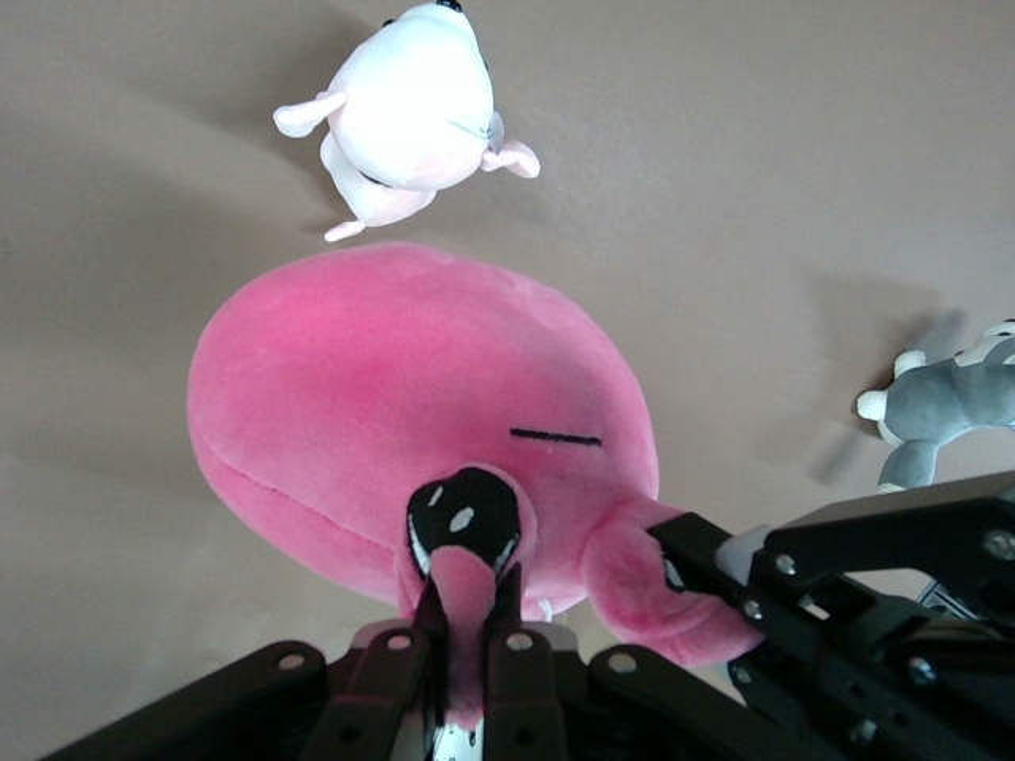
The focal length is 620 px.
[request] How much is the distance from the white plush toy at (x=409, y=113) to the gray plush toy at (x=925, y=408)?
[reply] distance from the white plush toy at (x=409, y=113) to the gray plush toy at (x=925, y=408) is roughly 73 centimetres
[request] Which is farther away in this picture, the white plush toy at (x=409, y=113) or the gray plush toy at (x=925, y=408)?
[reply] Between the white plush toy at (x=409, y=113) and the gray plush toy at (x=925, y=408), the one lying at greater depth is the gray plush toy.
